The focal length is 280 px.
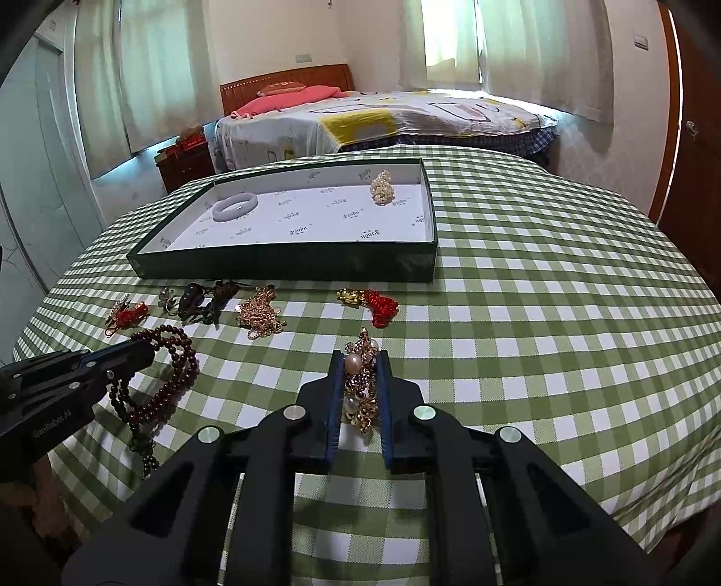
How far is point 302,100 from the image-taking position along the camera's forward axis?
5.917 ft

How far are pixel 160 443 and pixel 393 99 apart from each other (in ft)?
4.704

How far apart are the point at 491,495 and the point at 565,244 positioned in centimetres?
27.4

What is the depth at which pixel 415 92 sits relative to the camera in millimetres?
1678

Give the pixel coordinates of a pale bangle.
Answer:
(235, 206)

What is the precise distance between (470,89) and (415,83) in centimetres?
51.8

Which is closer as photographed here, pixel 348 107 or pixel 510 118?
pixel 348 107

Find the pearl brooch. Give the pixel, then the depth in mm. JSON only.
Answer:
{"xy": [361, 383], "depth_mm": 113}

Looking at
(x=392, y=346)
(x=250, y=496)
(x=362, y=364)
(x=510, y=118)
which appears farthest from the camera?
(x=510, y=118)

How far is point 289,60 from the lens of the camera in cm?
196.9

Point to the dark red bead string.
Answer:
(174,383)

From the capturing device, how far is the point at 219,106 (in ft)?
5.861

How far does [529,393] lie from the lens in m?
0.127

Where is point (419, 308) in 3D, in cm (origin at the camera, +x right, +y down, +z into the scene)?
(4.0, 1.2, 18.6)

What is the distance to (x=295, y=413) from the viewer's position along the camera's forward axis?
0.070 m

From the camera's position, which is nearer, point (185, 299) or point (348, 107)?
point (185, 299)

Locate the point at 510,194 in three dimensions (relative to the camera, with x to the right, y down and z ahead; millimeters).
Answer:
(204, -132, 322)

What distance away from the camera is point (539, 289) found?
18.6cm

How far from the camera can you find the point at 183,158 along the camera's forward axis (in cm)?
168.2

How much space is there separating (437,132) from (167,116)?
7.520ft
